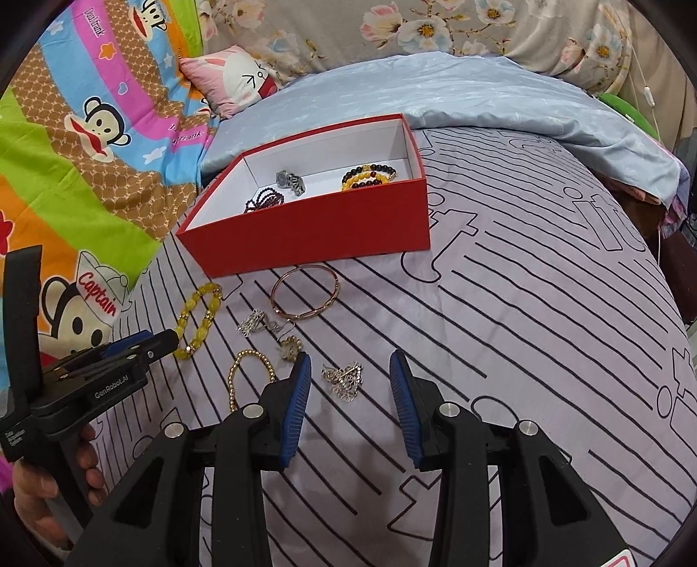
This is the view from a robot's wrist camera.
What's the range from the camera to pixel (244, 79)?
approximately 28.6 inches
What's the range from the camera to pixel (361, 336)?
approximately 7.3 inches
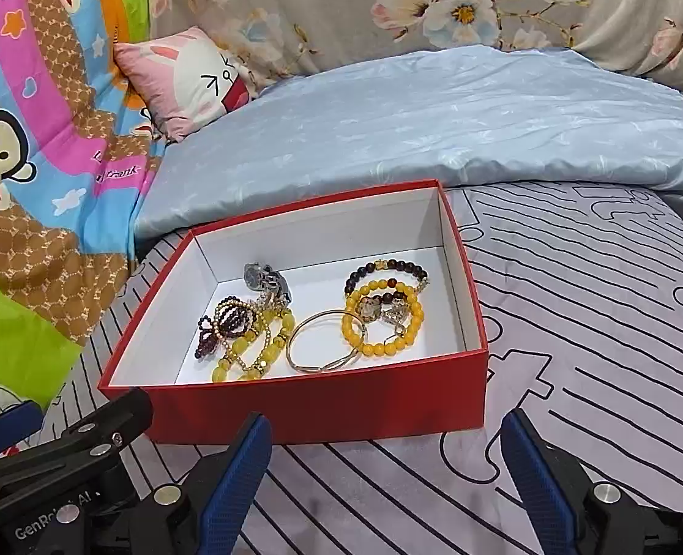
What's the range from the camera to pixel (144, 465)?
approximately 8.7 inches
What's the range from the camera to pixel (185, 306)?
approximately 12.3 inches
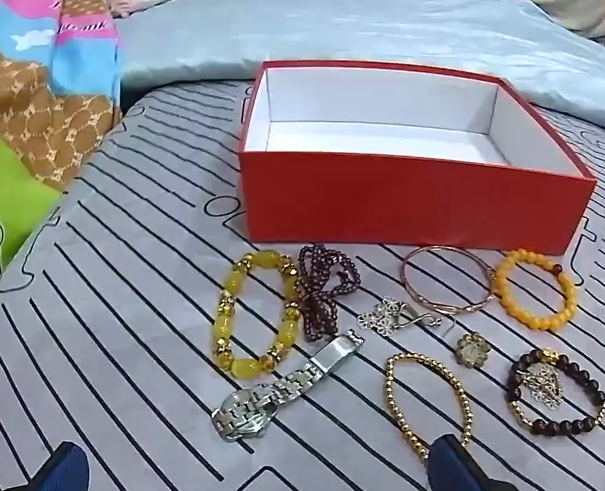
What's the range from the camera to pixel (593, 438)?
approximately 6.5 inches
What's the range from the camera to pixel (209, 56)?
approximately 18.9 inches
